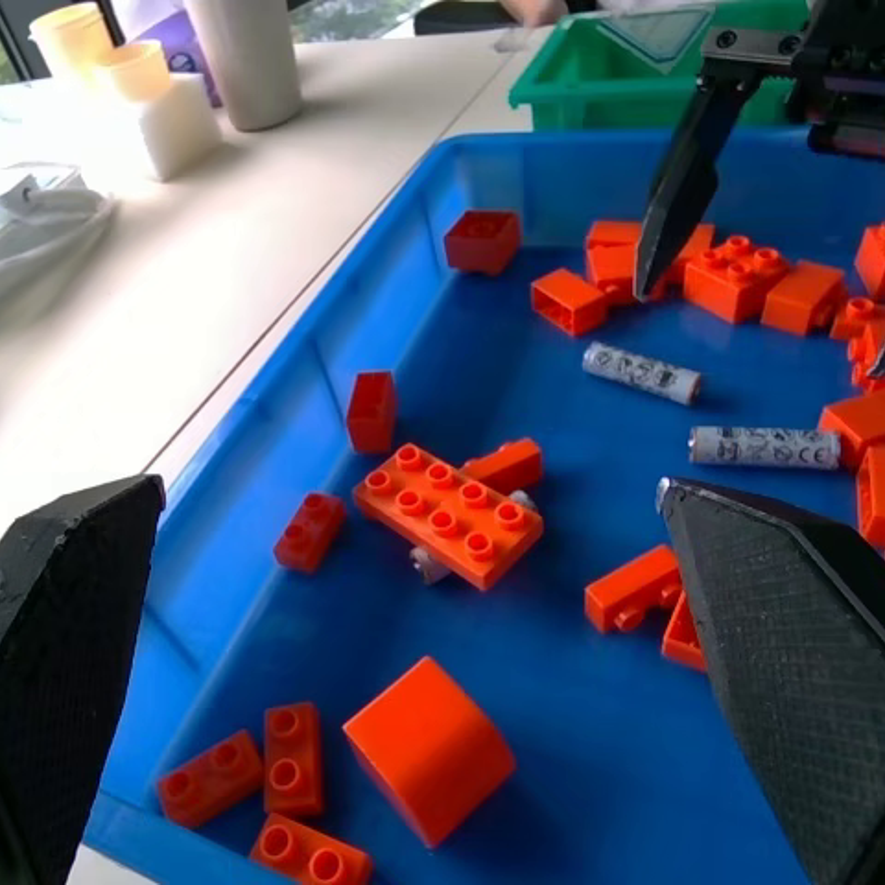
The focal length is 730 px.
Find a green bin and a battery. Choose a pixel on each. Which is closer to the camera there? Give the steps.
Green bin: at (618, 50), depth ≈ 42.8 cm
Battery: at (635, 369), depth ≈ 27.8 cm
Compare the depths: 27.8 < 42.8
Closer to the camera: battery
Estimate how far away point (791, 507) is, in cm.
8.1
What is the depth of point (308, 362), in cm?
26.8
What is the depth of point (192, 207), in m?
0.52
